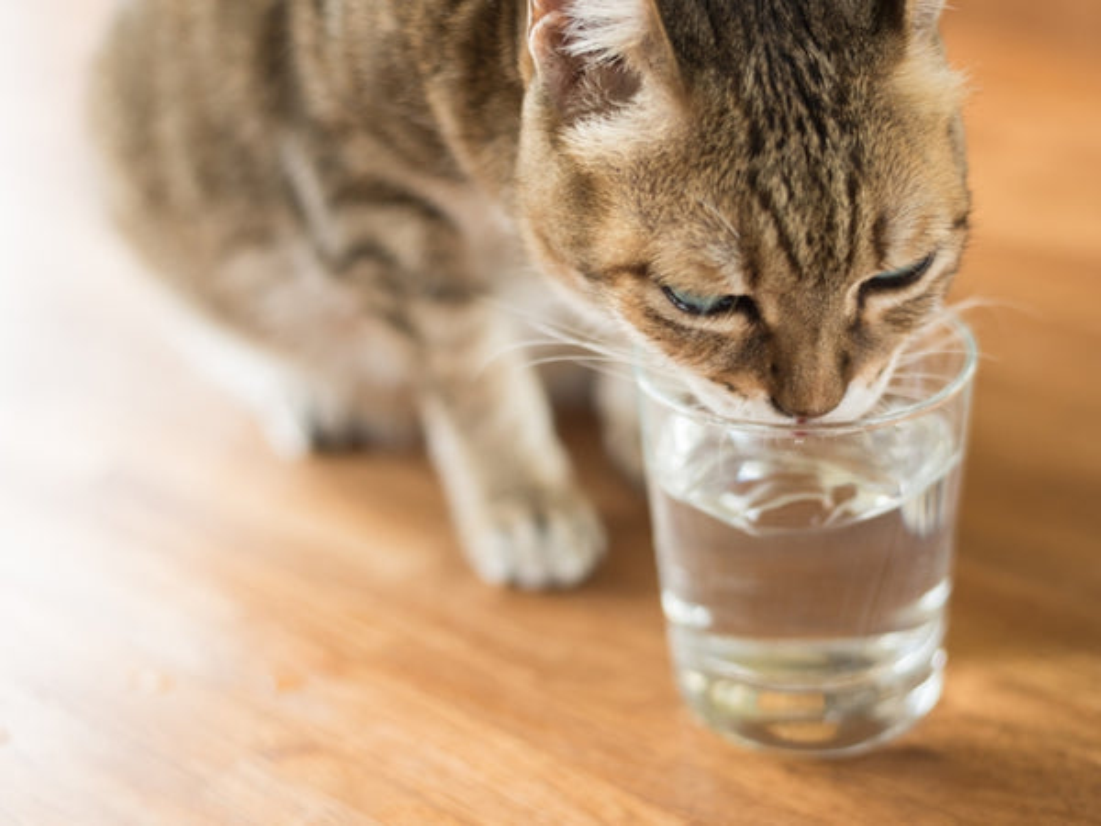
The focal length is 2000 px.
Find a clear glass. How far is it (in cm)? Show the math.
Pixel: (811, 555)
Edges: (760, 746), (951, 320)
Span in the image = √((951 − 760)² + (746 − 320)²) = 467 px
Real span ≈ 10.8 cm
Distance = focal length × real span / span in the image = 2000 × 10.8 / 467 = 46.3 cm
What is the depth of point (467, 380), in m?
0.58
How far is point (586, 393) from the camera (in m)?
0.64
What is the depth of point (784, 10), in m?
0.44
